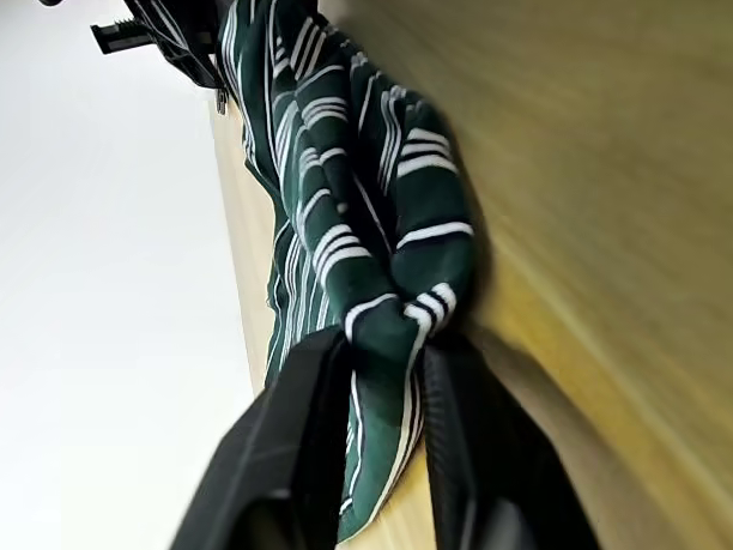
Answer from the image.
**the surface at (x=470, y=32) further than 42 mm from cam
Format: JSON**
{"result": true}

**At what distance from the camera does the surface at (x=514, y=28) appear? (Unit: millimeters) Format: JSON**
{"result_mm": 82}

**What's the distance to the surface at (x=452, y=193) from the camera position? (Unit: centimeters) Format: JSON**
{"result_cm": 9.0}

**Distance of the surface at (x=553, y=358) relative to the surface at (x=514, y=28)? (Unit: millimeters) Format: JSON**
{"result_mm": 73}

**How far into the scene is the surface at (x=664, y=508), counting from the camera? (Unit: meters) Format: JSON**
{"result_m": 0.059}

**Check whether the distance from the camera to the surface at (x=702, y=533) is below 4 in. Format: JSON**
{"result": true}

